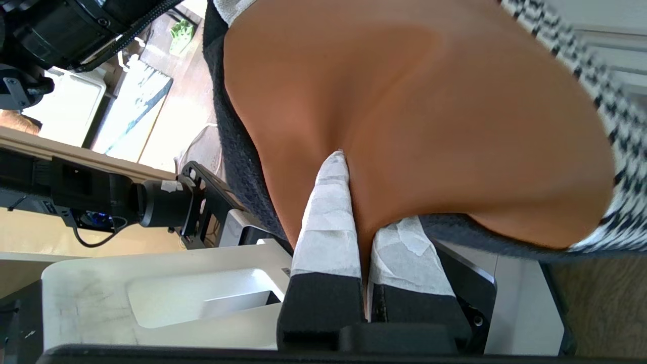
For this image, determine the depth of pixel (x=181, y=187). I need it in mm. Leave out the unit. 601
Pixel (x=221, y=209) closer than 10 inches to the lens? no
